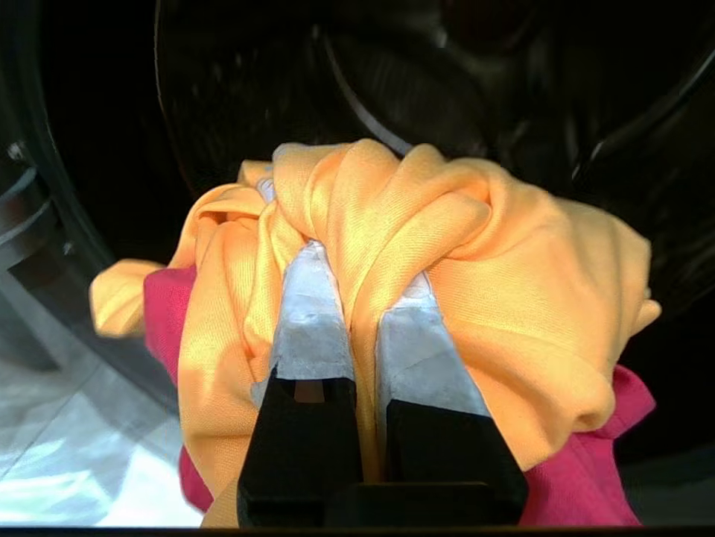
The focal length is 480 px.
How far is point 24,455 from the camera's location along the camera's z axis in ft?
2.21

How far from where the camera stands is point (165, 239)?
395 mm

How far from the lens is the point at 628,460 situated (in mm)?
305

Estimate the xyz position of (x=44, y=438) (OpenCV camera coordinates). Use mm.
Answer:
(-483, 262, 692)

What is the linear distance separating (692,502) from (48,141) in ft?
1.49

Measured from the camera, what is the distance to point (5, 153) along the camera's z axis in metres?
0.30

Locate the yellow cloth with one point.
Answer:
[430,245]

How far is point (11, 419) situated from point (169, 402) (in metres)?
0.43

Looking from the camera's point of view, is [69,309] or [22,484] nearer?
[69,309]

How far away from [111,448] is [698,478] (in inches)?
28.55

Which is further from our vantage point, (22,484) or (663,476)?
(22,484)

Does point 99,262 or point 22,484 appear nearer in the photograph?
point 99,262

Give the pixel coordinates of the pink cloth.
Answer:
[577, 477]

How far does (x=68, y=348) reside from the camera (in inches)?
17.98

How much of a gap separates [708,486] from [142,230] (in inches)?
16.17

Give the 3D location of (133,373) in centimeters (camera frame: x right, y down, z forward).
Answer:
(-21.3, 9.9, 43.6)

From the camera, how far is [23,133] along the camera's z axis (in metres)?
0.29

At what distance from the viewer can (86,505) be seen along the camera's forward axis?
25.82 inches

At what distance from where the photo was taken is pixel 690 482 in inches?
11.45
